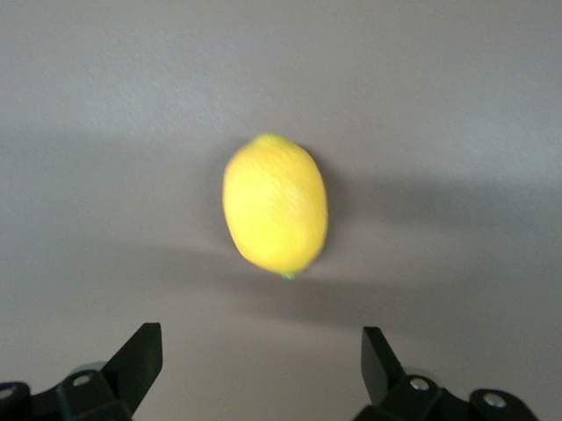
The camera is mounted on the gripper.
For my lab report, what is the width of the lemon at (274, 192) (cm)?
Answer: roughly 6.0 cm
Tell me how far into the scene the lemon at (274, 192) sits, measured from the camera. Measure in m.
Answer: That's 0.184 m.
